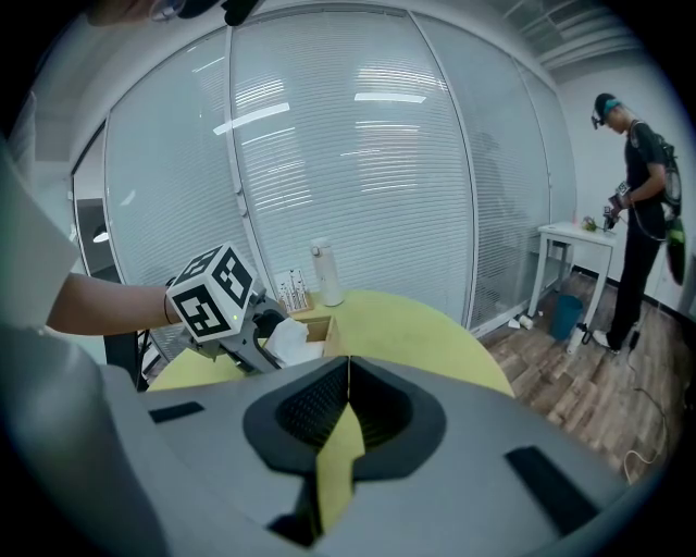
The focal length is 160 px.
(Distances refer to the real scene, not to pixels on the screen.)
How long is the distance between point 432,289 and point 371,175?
633 millimetres

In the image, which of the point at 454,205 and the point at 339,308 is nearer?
the point at 339,308

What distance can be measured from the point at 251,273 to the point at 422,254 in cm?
72.9

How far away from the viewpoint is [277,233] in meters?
0.602

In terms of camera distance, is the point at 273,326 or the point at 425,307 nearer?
the point at 273,326

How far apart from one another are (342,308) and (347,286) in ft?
0.828

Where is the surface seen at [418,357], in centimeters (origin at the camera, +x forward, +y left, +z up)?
(26.1, -12.3, -14.6)

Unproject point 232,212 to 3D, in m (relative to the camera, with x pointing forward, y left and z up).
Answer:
(0.531, 0.448, 0.242)

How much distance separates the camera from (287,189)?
0.557m

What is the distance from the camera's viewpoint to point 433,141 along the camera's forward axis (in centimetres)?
56.0

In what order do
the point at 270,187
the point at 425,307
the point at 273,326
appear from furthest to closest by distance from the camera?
the point at 270,187 > the point at 425,307 > the point at 273,326

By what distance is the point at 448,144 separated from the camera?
567 millimetres

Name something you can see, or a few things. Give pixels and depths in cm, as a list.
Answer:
- box [322,326]: 30.2 cm

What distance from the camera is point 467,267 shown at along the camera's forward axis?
2.643 feet

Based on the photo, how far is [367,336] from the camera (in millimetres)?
344

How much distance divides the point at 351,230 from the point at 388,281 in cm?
29.3

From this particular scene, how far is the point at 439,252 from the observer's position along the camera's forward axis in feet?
2.461

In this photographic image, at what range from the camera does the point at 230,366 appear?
0.304 metres
